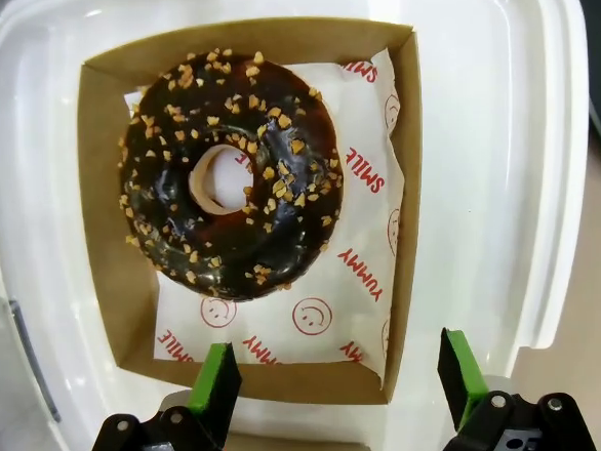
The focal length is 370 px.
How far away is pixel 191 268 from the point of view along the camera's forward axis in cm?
13.0

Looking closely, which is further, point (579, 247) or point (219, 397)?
point (579, 247)

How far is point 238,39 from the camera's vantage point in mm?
122

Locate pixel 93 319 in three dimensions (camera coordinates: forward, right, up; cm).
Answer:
(19.4, -12.4, -5.5)

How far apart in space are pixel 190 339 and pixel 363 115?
5.11 inches

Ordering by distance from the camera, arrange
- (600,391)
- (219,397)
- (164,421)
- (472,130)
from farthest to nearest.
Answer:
(600,391)
(472,130)
(219,397)
(164,421)

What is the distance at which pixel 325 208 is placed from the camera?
12.1 centimetres

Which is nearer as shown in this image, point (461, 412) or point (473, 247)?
point (461, 412)

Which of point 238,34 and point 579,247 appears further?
point 579,247

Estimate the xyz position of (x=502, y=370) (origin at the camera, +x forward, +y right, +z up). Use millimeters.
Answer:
(146, 94, -67)

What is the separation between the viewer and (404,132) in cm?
12.6

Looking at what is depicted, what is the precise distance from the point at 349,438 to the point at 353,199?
0.443 feet

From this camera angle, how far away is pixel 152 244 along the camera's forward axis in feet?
0.43

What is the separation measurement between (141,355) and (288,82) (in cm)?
14.1

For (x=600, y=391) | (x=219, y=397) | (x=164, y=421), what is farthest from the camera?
(x=600, y=391)

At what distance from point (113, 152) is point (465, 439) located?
0.16m

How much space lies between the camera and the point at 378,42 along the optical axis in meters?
0.12

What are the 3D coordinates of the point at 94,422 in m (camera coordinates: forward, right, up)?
(0.219, -0.154, -0.145)

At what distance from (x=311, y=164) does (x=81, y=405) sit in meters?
0.24

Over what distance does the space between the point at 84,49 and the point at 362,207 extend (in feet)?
0.53

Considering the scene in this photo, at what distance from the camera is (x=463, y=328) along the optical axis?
0.16 meters

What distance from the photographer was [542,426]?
0.251 feet

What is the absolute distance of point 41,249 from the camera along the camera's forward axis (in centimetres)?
18.6
